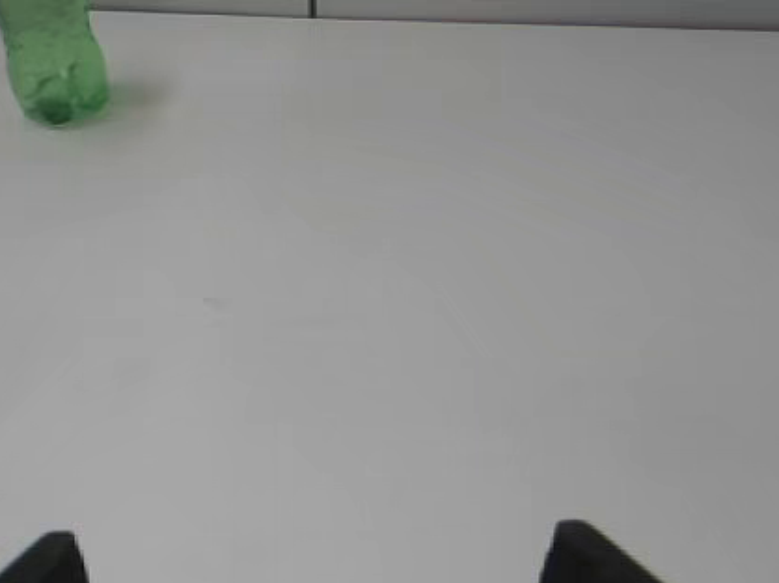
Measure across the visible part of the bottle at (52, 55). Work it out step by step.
Real size ≈ 5.4 cm
Edge pixels: (8, 67), (97, 45)
Apparent size = √((97 - 8)² + (67 - 45)²) = 92 px
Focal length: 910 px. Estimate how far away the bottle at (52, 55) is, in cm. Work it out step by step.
Depth = focal length · real size / apparent size = 910 · 5.4 / 92 = 53.4 cm
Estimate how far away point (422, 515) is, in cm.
39.0
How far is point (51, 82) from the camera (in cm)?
55.6
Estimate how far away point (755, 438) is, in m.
0.411
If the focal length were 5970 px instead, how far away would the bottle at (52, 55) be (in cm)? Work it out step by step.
Depth = focal length · real size / apparent size = 5970 · 5.4 / 92 = 350.4 cm
